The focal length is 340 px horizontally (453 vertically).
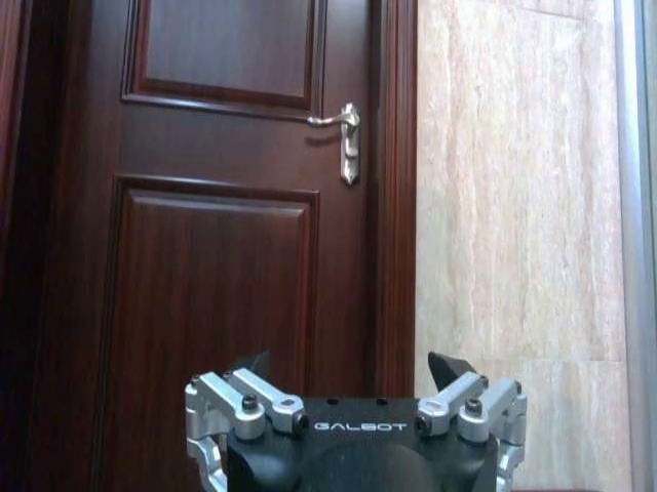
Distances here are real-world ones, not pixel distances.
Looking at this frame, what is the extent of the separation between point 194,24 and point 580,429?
3.592 ft

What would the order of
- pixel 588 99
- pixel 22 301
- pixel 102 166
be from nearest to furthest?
pixel 22 301 → pixel 102 166 → pixel 588 99

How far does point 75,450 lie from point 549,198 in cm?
109.5

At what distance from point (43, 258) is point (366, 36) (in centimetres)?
80.4

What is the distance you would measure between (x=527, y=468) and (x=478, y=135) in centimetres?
53.9

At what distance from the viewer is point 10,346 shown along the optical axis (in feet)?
1.984

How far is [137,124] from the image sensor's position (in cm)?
73.1

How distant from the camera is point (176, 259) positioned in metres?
0.725

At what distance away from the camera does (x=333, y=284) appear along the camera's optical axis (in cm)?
76.8

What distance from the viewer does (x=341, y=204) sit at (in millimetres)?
783

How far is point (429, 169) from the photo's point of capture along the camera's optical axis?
2.346 feet

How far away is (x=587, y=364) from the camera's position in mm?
723

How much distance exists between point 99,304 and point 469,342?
2.571 ft

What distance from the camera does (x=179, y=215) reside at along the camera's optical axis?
28.81 inches

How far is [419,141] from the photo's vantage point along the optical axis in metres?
0.717

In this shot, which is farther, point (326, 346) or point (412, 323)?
point (326, 346)

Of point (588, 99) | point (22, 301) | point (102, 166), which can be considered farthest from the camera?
point (588, 99)

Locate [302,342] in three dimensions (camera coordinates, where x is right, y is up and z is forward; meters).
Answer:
(-0.072, -0.156, 0.752)

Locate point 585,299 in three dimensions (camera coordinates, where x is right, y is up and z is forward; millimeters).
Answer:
(560, -82, 736)

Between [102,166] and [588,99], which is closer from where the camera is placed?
[102,166]

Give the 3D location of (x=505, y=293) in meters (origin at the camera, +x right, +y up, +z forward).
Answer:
(0.369, -0.069, 0.715)

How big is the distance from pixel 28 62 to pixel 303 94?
530mm

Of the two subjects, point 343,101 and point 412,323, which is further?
point 343,101
